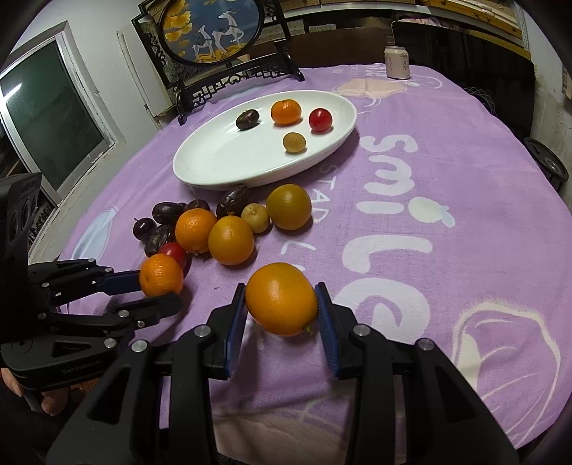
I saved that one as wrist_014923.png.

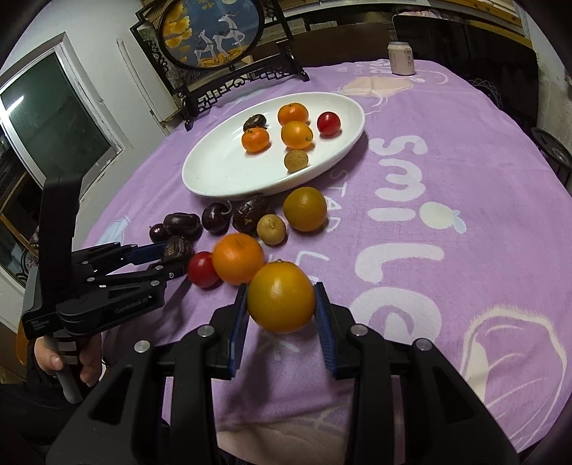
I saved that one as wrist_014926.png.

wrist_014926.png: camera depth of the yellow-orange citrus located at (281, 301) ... 3.8 inches
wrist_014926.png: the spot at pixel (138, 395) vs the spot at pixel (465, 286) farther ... the spot at pixel (465, 286)
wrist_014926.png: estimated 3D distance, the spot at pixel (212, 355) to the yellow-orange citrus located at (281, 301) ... 1.6 inches
